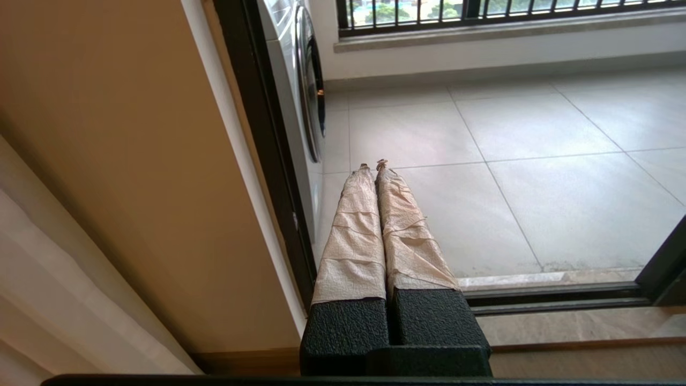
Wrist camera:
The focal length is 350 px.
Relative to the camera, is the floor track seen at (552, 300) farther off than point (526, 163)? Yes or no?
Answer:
no
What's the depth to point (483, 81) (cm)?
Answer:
~182.6 centimetres
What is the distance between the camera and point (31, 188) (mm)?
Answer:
~398 millimetres
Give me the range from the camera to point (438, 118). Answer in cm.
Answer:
~161.7 centimetres
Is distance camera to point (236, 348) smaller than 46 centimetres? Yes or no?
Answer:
no
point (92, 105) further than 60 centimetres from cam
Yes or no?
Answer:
no
